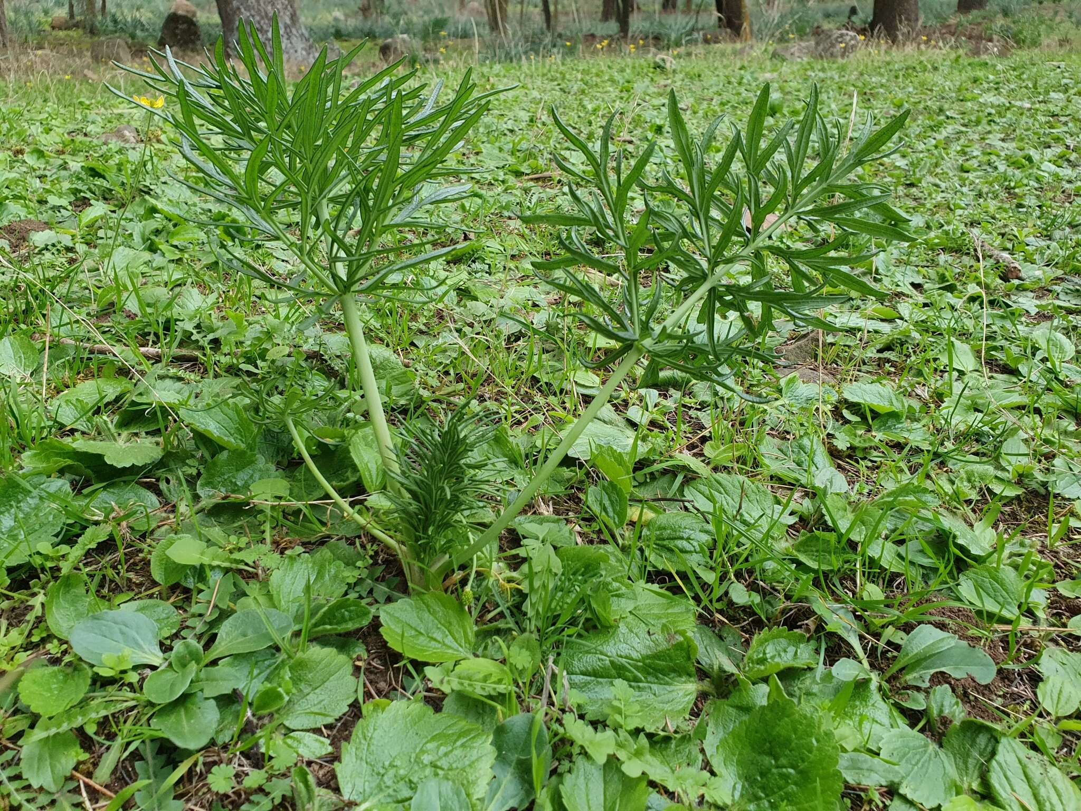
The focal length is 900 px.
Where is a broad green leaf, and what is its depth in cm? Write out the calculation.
Position in the image: (635, 667)
Endpoints: (561, 658), (697, 680)
Apparent span = √((697 - 561)² + (680 - 658)²) = 138 px
Real span ≈ 8.8 cm
Depth = focal length · real span / apparent span = 900 · 8.8 / 138 = 57.4 cm
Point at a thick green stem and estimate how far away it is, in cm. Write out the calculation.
Position in the image: (549, 461)
Endpoints: (439, 571), (642, 350)
Apparent span = √((642 - 439)² + (571 - 350)²) = 300 px
Real span ≈ 18.7 cm
Depth = focal length · real span / apparent span = 900 · 18.7 / 300 = 56.1 cm
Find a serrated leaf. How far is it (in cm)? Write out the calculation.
Position in the image: (318, 688)
Endpoints: (297, 728), (336, 651)
Apparent span = √((336 - 297)² + (728 - 651)²) = 86 px
Real span ≈ 5.2 cm
Depth = focal length · real span / apparent span = 900 · 5.2 / 86 = 54.4 cm
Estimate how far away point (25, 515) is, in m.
0.625
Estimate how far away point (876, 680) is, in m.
0.588
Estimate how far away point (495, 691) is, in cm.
53.8
